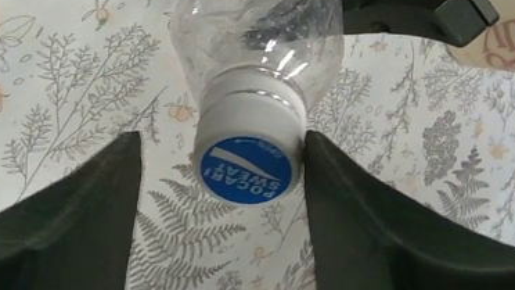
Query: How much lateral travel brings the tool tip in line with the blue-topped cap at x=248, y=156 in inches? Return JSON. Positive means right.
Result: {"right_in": 0.3}
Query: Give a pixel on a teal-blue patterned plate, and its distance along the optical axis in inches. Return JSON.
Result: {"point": null, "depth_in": null}
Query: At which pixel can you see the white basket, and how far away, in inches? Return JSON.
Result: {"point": null, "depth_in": null}
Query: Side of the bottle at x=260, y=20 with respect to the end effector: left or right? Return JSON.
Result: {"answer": "right"}
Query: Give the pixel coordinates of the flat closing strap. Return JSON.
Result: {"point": null}
